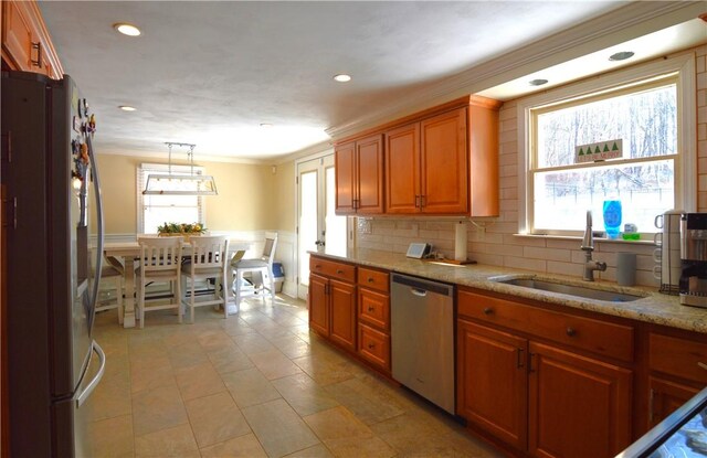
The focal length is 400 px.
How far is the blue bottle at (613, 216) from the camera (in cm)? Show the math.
Opposite edges: (612, 199), (612, 239)
True size ≈ 23.2 cm
Size in the image = 239 - 199 = 40 px
Distance from the camera = focal length * true size / size in the image = 400 * 23.2 / 40 = 232.0 cm
